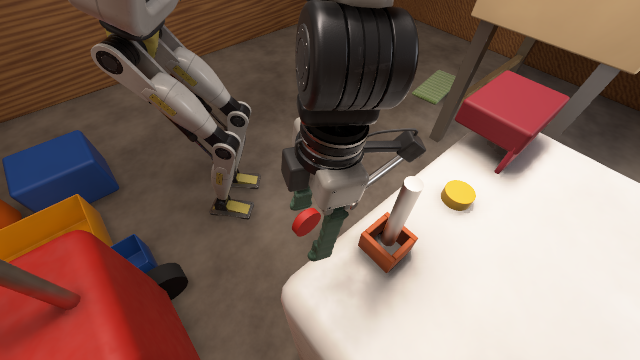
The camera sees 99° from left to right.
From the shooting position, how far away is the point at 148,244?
1406 mm

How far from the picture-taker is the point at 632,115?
2.15 meters

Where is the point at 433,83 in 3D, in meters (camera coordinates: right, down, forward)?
(0.953, -0.810, 2.320)

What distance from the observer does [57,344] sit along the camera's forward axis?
0.59 m

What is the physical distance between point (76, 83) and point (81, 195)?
3.819 ft

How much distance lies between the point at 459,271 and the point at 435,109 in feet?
6.32

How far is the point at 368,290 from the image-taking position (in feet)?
1.50

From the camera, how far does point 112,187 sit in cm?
156.4

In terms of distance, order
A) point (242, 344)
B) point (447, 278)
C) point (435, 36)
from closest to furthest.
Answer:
point (447, 278)
point (242, 344)
point (435, 36)

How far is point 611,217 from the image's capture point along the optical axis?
55.7 cm

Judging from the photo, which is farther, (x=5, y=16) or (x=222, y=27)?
(x=222, y=27)

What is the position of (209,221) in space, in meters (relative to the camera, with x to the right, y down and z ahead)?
(-0.598, 0.224, 1.495)

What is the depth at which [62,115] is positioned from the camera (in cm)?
201.5

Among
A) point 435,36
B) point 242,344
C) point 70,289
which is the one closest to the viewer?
point 70,289

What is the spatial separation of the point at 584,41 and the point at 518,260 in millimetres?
1131

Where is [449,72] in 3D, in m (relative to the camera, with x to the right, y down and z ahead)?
(1.166, -0.968, 2.490)

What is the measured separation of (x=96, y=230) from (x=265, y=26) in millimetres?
2409

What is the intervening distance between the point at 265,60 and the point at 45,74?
1594 mm

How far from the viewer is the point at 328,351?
413mm

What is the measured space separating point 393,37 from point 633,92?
3.16 meters

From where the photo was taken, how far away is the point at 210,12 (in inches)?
94.53

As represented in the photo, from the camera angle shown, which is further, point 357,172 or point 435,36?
point 435,36

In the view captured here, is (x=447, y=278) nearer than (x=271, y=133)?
Yes
